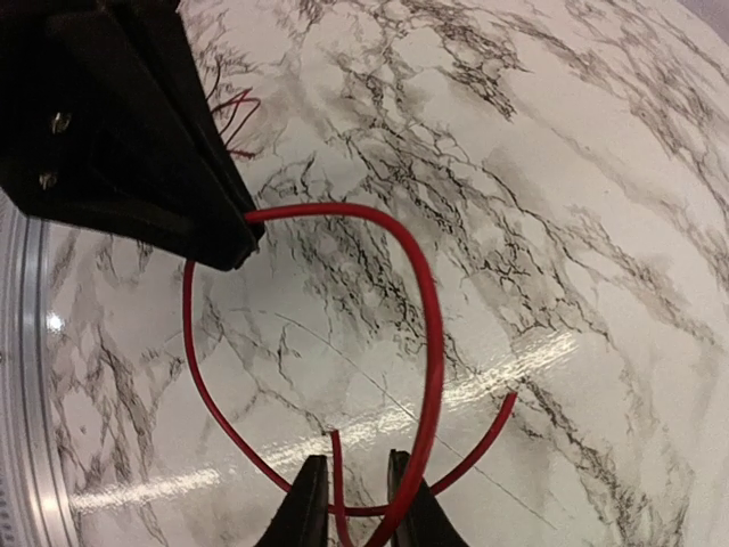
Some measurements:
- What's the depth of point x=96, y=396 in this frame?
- about 21.8 cm
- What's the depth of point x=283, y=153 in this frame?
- about 25.7 cm
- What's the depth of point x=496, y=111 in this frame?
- about 24.0 cm
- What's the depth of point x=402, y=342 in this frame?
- about 19.7 cm
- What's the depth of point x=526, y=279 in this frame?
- about 19.6 cm
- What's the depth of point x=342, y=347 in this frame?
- about 20.2 cm
